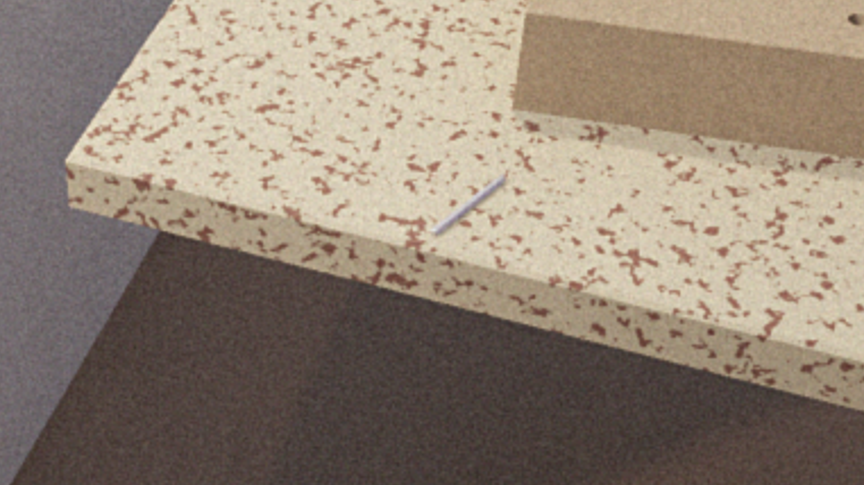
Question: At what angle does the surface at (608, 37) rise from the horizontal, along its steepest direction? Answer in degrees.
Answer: 90

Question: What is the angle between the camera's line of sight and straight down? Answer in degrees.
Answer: 46

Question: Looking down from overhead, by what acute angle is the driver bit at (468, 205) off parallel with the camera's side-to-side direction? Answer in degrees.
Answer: 51

